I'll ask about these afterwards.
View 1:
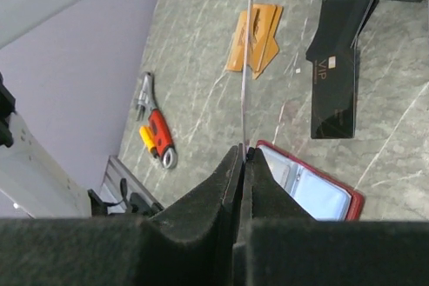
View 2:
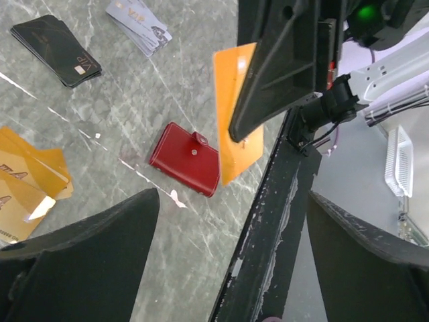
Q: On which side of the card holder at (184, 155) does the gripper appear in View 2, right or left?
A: right
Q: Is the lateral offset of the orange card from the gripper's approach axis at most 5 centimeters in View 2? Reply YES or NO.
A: YES
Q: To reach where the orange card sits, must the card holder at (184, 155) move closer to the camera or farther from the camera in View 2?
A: closer
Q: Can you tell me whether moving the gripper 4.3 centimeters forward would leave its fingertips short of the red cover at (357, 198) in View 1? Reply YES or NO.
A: YES
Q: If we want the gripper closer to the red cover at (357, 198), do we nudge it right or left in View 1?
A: right
